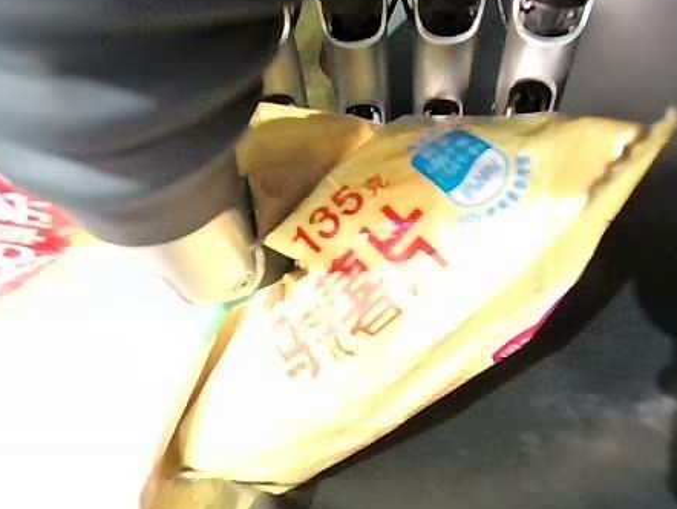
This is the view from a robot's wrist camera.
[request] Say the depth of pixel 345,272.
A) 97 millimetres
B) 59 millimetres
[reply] A
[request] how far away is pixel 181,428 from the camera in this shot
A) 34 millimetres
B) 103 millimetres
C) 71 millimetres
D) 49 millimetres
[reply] B
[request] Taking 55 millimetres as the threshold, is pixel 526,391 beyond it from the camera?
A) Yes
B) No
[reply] A
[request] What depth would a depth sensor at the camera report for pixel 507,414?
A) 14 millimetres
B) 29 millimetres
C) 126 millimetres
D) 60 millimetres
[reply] C
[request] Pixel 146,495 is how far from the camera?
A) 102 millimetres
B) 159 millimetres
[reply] A
